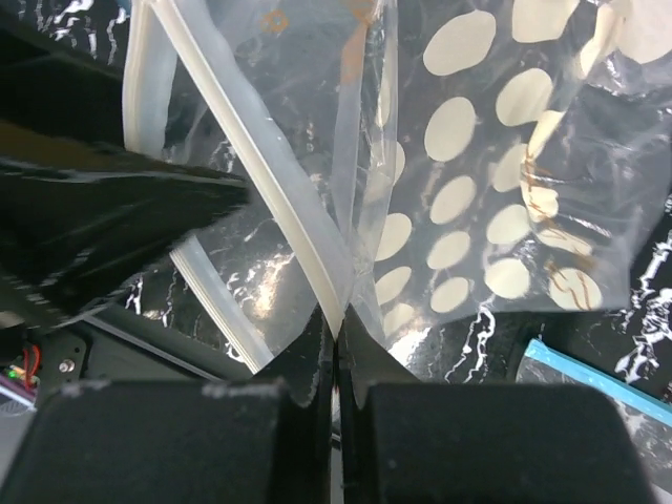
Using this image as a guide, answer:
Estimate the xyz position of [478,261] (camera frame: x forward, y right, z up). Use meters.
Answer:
(0.348, 0.117, -0.005)

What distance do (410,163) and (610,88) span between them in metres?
0.158

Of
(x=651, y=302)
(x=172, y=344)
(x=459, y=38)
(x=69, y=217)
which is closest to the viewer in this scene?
(x=69, y=217)

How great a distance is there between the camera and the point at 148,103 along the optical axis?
0.528 ft

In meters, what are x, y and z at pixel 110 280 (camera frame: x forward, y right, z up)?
(0.149, -0.084, -0.009)

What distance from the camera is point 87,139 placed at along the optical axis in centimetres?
16.8

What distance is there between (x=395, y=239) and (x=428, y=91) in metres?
0.115

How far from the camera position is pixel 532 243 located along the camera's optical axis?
1.102 ft

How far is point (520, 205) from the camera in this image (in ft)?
1.088

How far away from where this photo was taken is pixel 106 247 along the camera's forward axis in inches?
5.71

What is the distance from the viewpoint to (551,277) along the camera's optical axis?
0.337 metres

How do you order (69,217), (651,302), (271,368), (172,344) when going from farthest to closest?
1. (172,344)
2. (651,302)
3. (69,217)
4. (271,368)

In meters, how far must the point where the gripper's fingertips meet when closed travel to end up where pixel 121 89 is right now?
0.120

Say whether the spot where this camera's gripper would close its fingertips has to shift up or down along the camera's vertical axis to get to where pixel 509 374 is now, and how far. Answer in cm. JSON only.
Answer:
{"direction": "down", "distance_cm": 8.4}

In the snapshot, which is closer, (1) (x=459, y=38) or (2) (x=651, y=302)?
(1) (x=459, y=38)

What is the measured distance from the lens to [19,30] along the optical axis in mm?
139

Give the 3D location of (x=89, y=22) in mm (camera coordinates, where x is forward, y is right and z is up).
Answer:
(411, -253, 237)

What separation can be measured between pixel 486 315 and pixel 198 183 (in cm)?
28.8

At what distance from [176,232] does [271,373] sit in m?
0.095

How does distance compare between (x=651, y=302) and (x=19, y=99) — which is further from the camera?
(x=651, y=302)

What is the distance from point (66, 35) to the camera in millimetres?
418

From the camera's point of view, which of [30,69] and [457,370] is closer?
[30,69]

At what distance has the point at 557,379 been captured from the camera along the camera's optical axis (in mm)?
342

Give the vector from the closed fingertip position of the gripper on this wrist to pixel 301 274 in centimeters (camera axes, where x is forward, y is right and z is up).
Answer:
(24.1, -3.4, 0.2)

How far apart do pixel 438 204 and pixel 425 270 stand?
5.8cm

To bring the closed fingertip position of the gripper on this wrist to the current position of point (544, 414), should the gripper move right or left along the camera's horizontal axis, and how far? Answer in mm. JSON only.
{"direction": "right", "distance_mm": 18}
